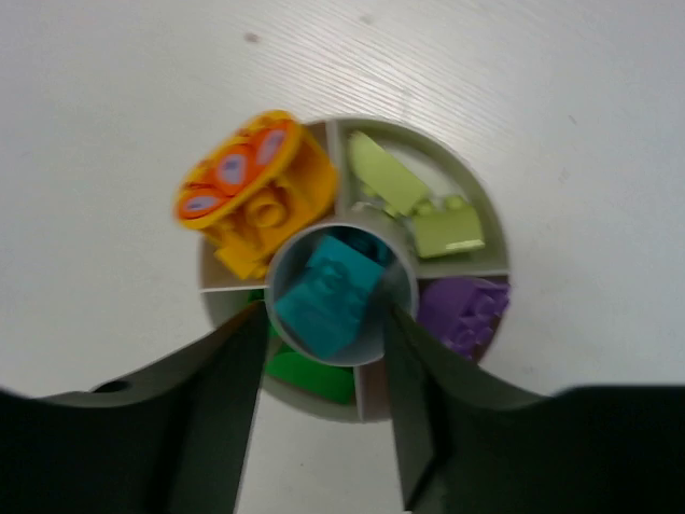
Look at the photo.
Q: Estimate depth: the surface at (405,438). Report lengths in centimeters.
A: Around 9.7 cm
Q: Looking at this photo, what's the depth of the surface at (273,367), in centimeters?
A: Around 22.3 cm
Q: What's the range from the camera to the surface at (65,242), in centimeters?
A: Around 31.9 cm
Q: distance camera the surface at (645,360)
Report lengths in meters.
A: Around 0.280 m
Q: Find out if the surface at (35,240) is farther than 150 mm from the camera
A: Yes
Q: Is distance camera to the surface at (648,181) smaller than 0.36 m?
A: Yes
